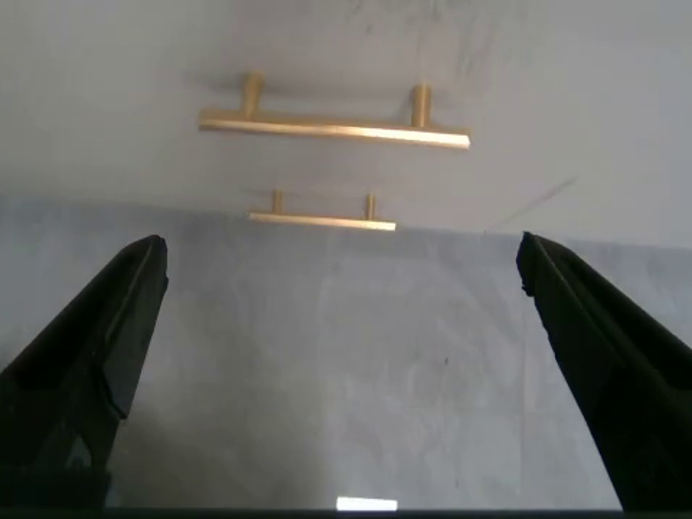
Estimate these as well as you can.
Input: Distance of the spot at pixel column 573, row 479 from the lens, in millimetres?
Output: ~646 mm
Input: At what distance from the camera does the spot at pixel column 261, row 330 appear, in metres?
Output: ~0.660 m
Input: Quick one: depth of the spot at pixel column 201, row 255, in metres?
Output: ~0.678 m
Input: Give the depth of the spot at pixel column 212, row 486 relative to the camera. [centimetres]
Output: ~61.6 cm
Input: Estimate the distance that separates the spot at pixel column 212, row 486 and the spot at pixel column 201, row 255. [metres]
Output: ~0.318 m
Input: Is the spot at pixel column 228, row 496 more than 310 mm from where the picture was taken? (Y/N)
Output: Y
